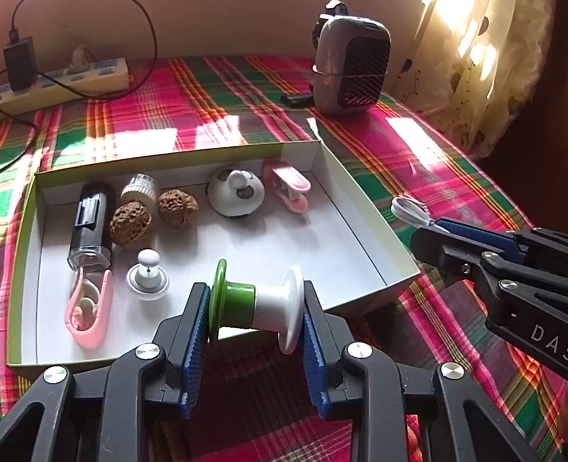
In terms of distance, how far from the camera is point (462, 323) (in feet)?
0.70

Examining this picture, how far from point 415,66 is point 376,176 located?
574mm

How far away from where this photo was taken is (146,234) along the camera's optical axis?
0.632 ft

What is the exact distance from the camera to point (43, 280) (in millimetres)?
160

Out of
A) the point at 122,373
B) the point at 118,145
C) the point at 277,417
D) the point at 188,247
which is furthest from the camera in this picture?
the point at 118,145

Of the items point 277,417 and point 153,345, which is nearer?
point 153,345

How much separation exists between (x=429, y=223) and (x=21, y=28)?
0.58 metres

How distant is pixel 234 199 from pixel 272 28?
44.2cm

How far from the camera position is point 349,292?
0.697ft

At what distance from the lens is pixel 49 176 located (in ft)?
0.59

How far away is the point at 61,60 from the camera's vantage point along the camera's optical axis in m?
0.35

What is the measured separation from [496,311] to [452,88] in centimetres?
76.1

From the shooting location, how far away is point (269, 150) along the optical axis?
0.26 metres

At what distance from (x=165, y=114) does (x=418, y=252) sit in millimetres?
300

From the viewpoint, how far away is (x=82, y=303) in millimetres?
148

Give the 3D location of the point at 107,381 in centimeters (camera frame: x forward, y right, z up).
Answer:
(6.3, -4.3, -3.9)

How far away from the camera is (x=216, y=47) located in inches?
18.82

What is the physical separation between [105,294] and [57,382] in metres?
0.11

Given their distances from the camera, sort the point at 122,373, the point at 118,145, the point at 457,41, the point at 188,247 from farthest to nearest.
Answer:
1. the point at 457,41
2. the point at 118,145
3. the point at 188,247
4. the point at 122,373

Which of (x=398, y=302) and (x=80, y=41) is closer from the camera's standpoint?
(x=398, y=302)

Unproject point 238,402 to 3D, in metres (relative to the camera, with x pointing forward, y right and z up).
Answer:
(0.151, -0.022, -0.093)

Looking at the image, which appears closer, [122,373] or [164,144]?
[122,373]

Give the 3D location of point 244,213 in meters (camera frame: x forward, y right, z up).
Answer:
(0.231, -0.029, 0.013)
